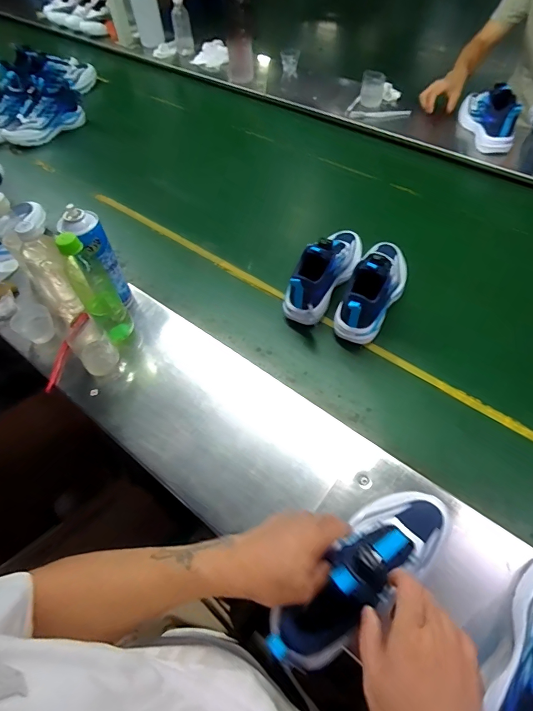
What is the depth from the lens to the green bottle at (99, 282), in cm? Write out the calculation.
Edges: (63, 232), (123, 341)
Actual span across the view: about 20.8 cm
Span in pixels = sqrt((123 - 63)^2 + (341 - 232)^2) = 124 px
Focal length: about 400 px
Distance from the camera = focal length * actual span / span in pixels = 400 * 20.8 / 124 = 67.1 cm
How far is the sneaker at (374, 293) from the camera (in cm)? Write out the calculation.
Edges: (395, 244), (351, 342)
Actual span across the view: about 20.0 cm
Span in pixels = sqrt((395 - 351)^2 + (342 - 244)^2) = 107 px
Distance from the camera = focal length * actual span / span in pixels = 400 * 20.0 / 107 = 74.8 cm
